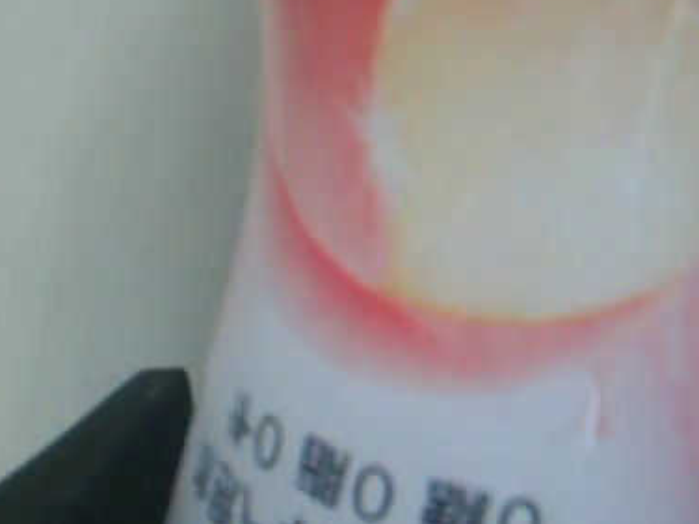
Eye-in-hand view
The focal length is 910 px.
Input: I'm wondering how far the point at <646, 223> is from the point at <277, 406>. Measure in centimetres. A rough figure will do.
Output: roughly 3 centimetres
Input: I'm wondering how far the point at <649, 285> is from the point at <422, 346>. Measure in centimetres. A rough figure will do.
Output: roughly 2 centimetres
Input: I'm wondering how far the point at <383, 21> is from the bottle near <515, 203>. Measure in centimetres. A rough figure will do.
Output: roughly 2 centimetres
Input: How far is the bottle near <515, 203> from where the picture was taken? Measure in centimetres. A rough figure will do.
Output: About 7 centimetres from the camera.
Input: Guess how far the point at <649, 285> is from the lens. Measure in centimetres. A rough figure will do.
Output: Maybe 7 centimetres.
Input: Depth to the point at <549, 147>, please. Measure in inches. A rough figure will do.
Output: Close to 3 inches.
